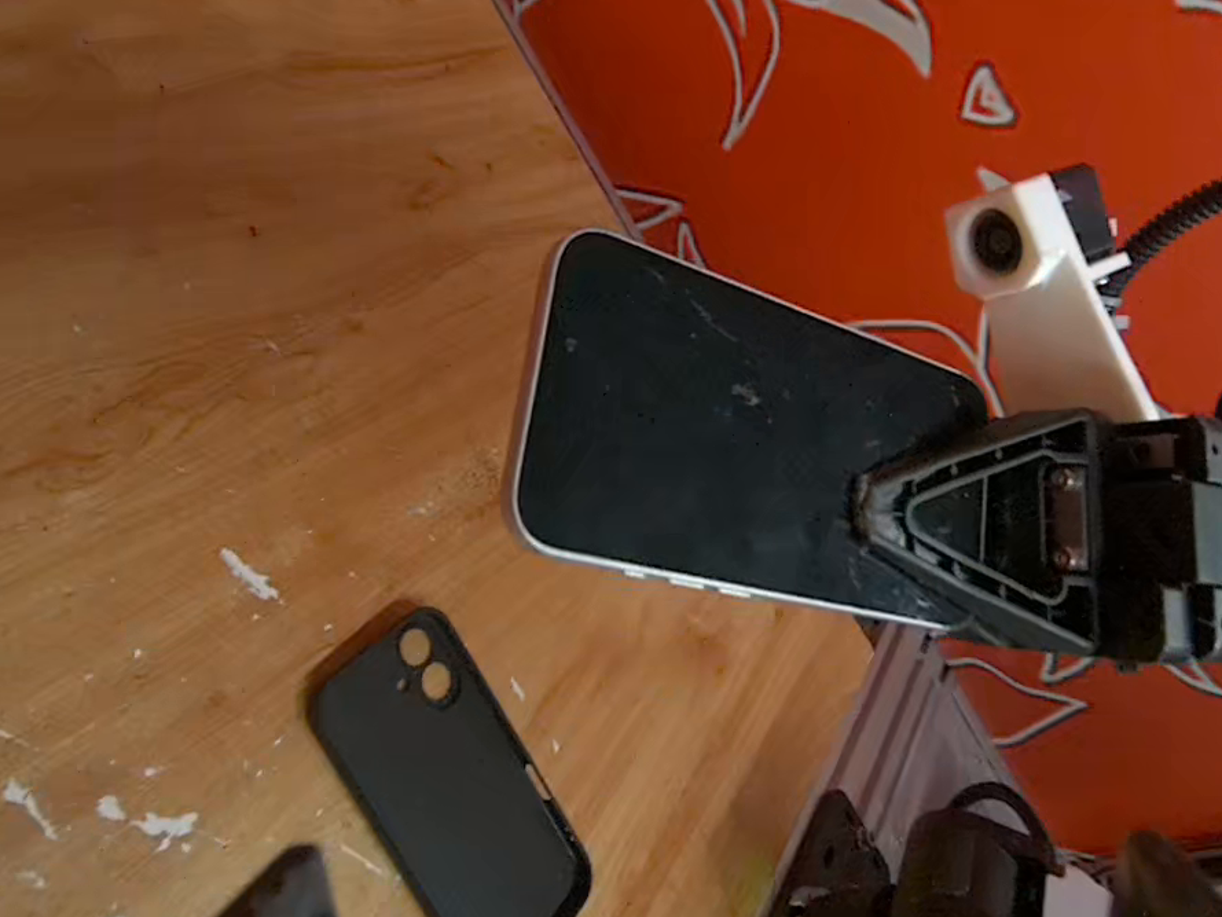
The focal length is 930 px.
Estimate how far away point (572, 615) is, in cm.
50.6
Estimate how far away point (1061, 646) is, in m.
0.264
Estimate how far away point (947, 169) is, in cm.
66.8
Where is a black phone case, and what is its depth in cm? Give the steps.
Position in the image: (435, 765)
Endpoints: (389, 852), (534, 763)
Span in pixels = sqrt((534 - 389)^2 + (852 - 763)^2) = 170 px
Real span ≈ 7.6 cm
Distance = focal length * real span / span in pixels = 930 * 7.6 / 170 = 41.6 cm
